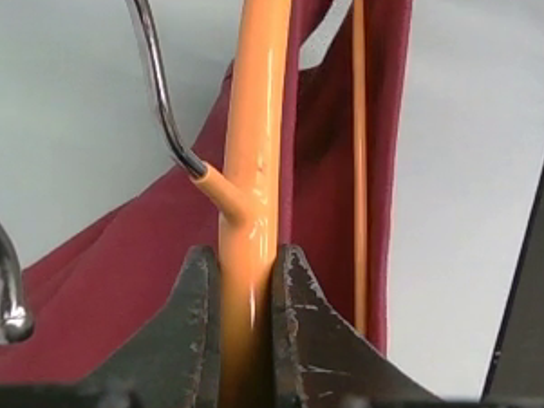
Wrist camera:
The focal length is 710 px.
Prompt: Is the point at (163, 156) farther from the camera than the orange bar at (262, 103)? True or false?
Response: True

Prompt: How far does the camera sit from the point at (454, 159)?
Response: The picture puts the point at (454, 159) at a depth of 42.9 centimeters.

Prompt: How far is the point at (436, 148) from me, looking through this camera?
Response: The camera is separated from the point at (436, 148) by 43.0 centimeters.

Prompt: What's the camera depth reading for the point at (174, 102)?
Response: The distance between the camera and the point at (174, 102) comes out to 42.4 centimeters.

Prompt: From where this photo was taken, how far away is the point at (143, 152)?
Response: Measured from the camera, the point at (143, 152) is 40.9 centimeters away.

